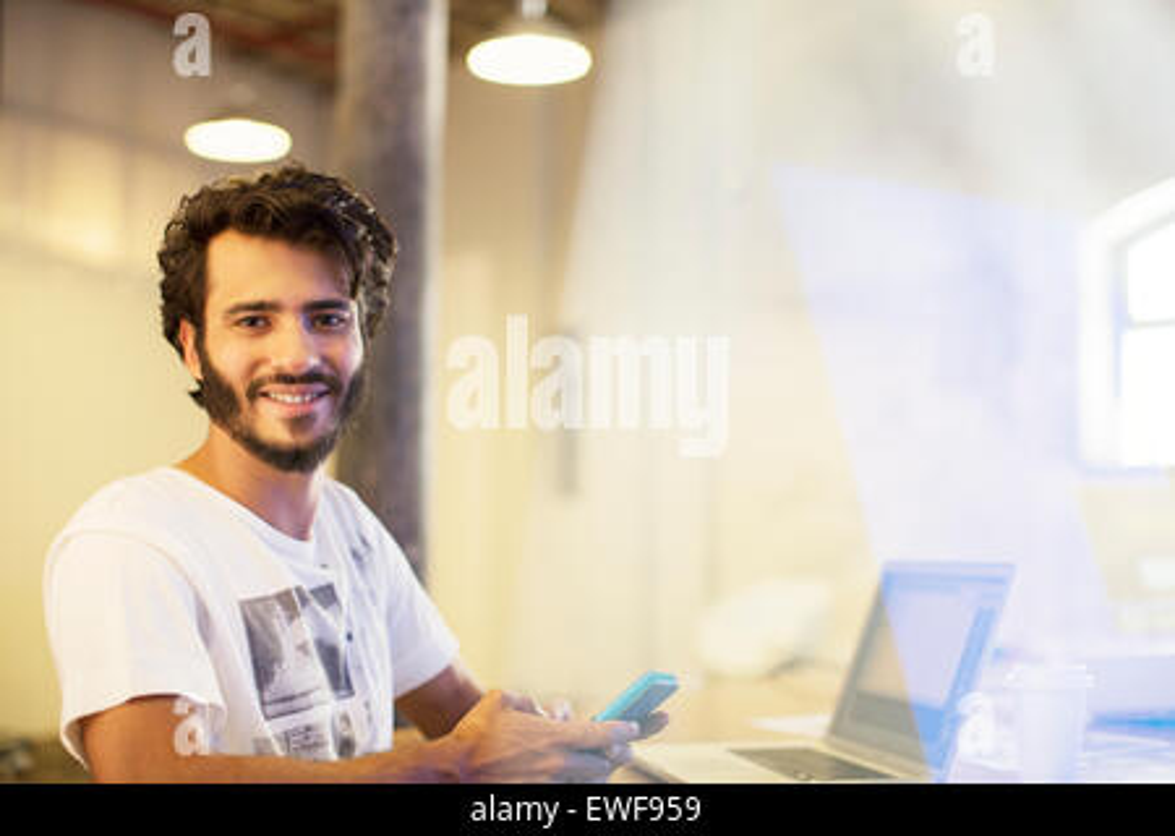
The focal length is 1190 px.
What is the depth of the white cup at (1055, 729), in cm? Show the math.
Opposite edges: (1050, 663), (1050, 782)
Physical size ≈ 11.3 cm
Size in the image = 782 − 663 = 119 px
Distance = focal length × physical size ÷ size in the image = 1190 × 11.3 ÷ 119 = 113.0 cm
